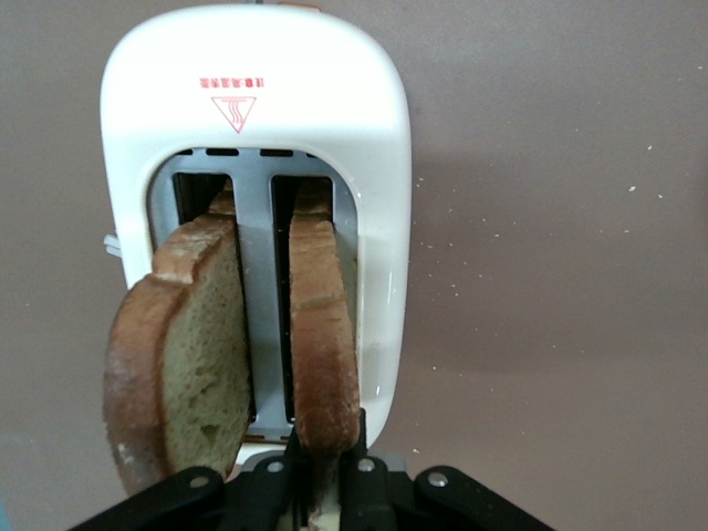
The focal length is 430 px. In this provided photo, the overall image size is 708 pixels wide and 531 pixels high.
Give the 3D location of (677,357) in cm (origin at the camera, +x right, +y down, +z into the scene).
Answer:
(27.9, 7.6, 37.0)

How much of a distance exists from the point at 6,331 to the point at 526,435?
0.507 metres

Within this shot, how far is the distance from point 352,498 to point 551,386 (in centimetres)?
34.4

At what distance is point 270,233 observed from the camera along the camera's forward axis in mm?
184

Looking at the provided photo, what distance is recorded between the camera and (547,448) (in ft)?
1.368

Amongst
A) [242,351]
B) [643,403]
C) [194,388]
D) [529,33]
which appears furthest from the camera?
[643,403]

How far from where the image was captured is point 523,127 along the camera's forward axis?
12.08 inches

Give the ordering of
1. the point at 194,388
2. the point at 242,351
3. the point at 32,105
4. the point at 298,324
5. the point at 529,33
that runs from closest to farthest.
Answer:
the point at 298,324 < the point at 194,388 < the point at 242,351 < the point at 529,33 < the point at 32,105

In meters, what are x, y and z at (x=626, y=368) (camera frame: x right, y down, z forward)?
(0.239, 0.088, 0.377)

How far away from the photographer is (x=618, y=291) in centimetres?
35.0

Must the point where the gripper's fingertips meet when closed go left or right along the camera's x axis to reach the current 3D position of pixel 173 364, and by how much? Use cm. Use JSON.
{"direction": "left", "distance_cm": 4.8}

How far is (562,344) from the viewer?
0.372 meters

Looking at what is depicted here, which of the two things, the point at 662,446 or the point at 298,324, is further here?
the point at 662,446

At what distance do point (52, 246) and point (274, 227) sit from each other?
0.952ft

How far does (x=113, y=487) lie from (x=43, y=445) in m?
0.087

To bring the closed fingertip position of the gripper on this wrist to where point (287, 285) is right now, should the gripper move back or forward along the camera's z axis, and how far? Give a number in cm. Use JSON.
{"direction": "forward", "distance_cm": 3.5}

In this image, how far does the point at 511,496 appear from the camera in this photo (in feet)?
1.458

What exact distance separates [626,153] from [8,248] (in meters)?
0.506

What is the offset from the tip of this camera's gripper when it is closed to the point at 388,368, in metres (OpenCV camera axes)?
(0.025, -0.015, 0.042)

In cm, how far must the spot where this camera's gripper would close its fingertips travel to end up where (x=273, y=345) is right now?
5.8

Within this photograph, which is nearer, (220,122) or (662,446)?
(220,122)

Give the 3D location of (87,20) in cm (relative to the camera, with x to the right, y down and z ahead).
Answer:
(-18.8, -17.4, 29.6)

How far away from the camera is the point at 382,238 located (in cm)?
17.8

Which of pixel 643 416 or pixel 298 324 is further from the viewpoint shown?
pixel 643 416

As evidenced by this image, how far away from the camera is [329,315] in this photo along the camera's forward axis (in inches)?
4.95

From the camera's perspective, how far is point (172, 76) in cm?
15.5

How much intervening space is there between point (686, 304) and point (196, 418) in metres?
0.385
